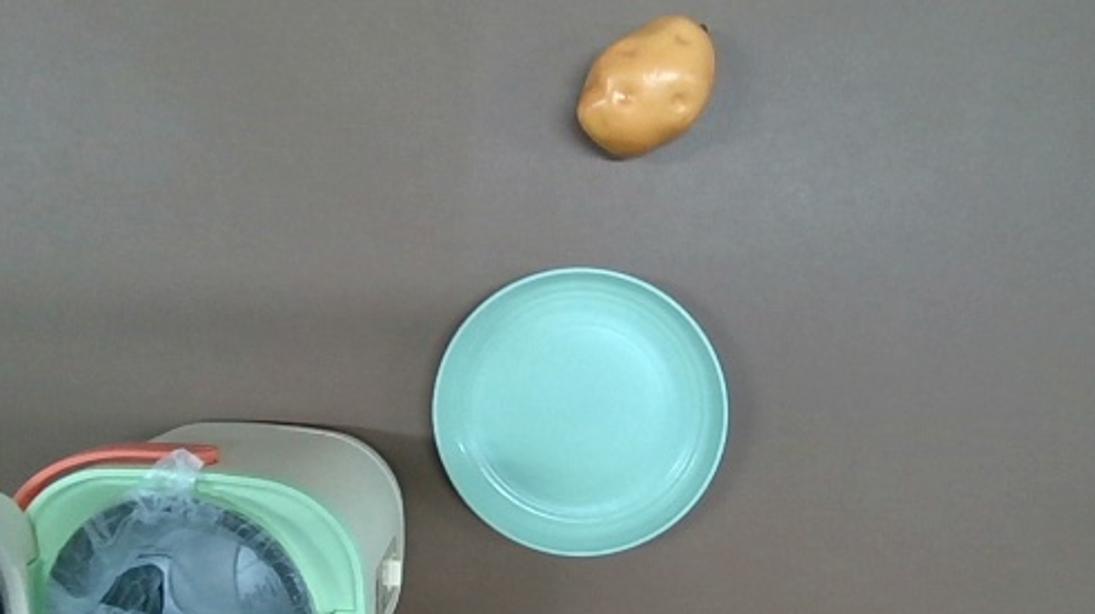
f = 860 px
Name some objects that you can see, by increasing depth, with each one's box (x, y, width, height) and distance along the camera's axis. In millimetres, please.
1. potato: [576, 16, 138, 142]; 511 mm
2. turquoise plate: [434, 269, 294, 287]; 601 mm

